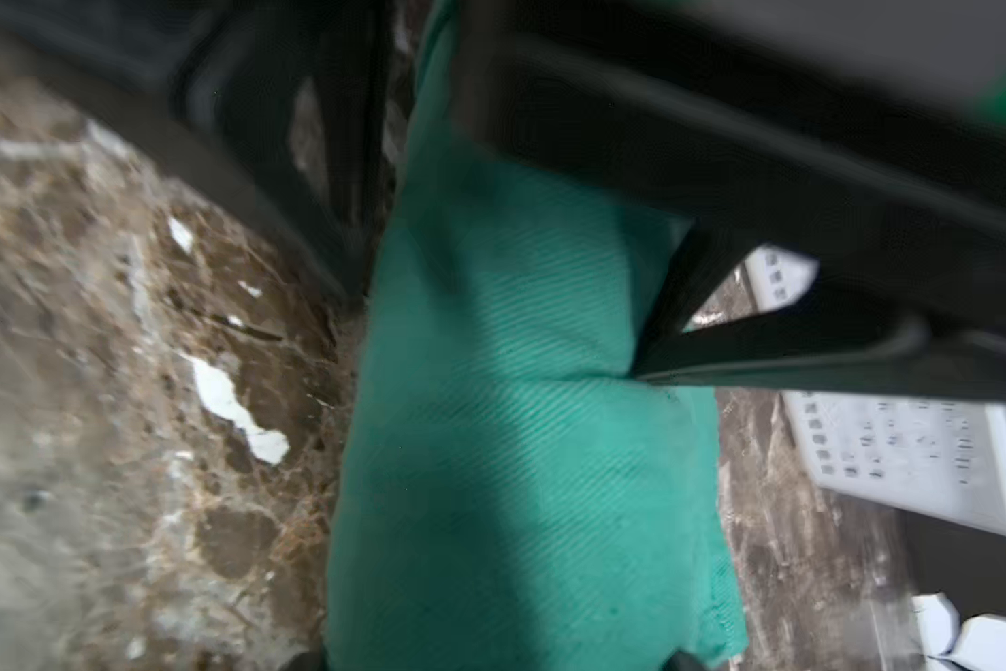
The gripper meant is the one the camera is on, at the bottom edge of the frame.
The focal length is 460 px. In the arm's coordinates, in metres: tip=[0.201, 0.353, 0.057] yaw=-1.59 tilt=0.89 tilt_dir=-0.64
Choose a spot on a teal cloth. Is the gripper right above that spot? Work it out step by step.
Teal cloth: pixel (532, 569)
Spot straight below the gripper: (489, 665)
Offset right in the image ≈ -0.008 m, after correcting for the viewing angle (in raw pixels, the point is right of the landing spot)
Offset up in the image ≈ 0.020 m
Image right, in the arm's axes = (cos(yaw), sin(yaw)) = (cos(-1.59), sin(-1.59)) = (-0.019, -1.000)
Image up, in the arm's axes = (-sin(yaw), cos(yaw)) = (1.000, -0.019)
Move = offset right × image right + offset up × image up = -0.008 × (-0.019, -1.000) + 0.020 × (1.000, -0.019) = (0.020, 0.008) m
New position = tip + move = (0.201, 0.353) + (0.020, 0.008) = (0.221, 0.361) m
Distance to move = √(0.020² + 0.008²) = 0.022 m
Lined up (within 0.02 m)? 0.022 ≥ 0.02, so no
